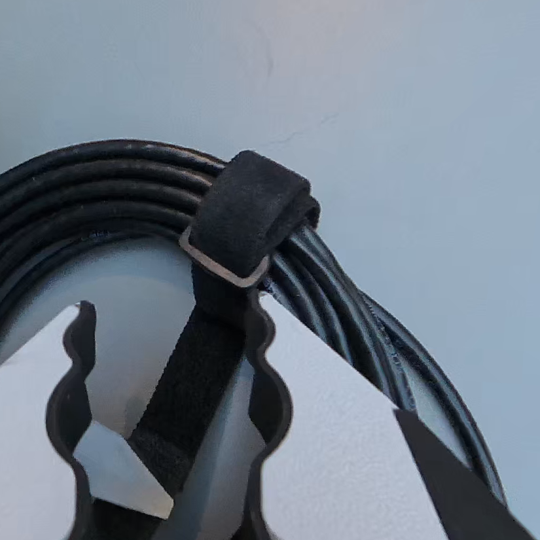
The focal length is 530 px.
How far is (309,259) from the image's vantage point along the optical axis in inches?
6.02

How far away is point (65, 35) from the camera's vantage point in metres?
0.206

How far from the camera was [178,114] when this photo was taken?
195mm

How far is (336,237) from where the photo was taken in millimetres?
181

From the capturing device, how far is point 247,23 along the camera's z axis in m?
0.197

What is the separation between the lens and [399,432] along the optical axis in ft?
0.301

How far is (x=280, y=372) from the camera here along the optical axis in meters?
0.104
